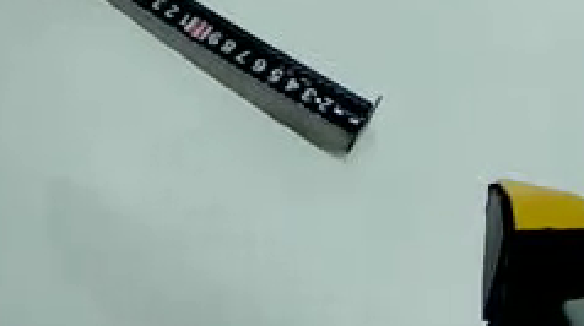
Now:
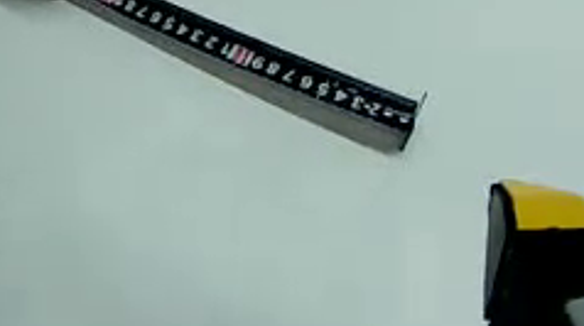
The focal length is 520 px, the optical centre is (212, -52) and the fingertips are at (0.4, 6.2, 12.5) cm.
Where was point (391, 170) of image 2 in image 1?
[338, 170]
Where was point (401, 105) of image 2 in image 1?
[354, 104]
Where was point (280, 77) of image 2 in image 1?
[234, 57]
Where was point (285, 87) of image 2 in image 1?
[237, 68]
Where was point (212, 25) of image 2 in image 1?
out of view
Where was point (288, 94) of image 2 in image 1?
[239, 76]
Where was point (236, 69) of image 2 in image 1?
[192, 43]
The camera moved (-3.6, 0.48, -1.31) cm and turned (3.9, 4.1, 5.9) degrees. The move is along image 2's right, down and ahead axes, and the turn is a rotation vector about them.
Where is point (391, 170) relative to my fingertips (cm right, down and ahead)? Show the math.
Match in image 1: (338, 170)
Lens distortion: too large to triangulate
Estimated depth ≈ 23.1 cm
Right of the camera ≈ 8.9 cm
Down from the camera ≈ 11.1 cm
From the fingertips = (right, down, depth) − fingertips = (8.9, 11.1, 23.1) − (0.4, 6.2, 12.5) = (8.5, 4.9, 10.6) cm
Would closing now pinch that exact spot? no
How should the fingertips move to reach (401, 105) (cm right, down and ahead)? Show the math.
Match in image 1: (354, 104)
Lens distortion: too large to triangulate
Estimated depth ≈ 24.6 cm
Right of the camera ≈ 9.7 cm
Down from the camera ≈ 8.1 cm
From the fingertips = (right, down, depth) − fingertips = (9.7, 8.1, 24.6) − (0.4, 6.2, 12.5) = (9.3, 1.9, 12.1) cm
Would closing now pinch that exact spot? no
